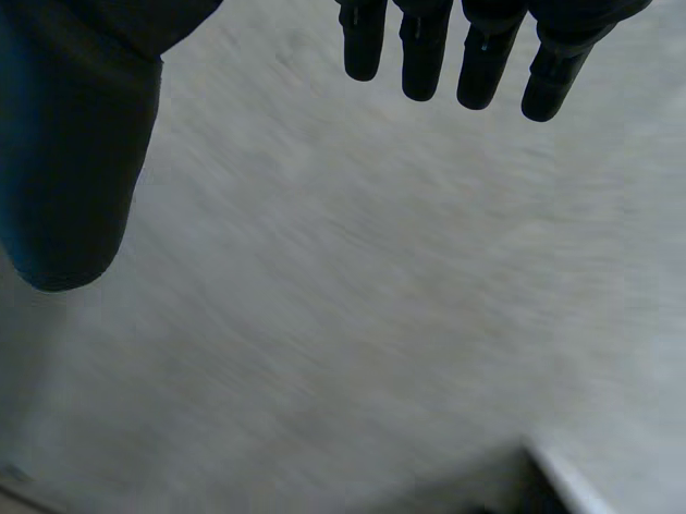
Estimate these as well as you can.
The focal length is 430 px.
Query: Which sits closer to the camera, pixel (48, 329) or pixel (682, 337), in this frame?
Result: Pixel (48, 329).
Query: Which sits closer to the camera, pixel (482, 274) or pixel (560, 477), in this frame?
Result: Pixel (482, 274).
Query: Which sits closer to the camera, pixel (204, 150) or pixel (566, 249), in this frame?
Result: Pixel (204, 150).
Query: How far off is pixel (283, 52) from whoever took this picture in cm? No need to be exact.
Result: 58 centimeters.
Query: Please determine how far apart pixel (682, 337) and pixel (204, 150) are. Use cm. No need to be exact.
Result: 101 centimeters.
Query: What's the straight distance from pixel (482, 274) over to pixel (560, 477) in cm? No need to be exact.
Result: 50 centimeters.
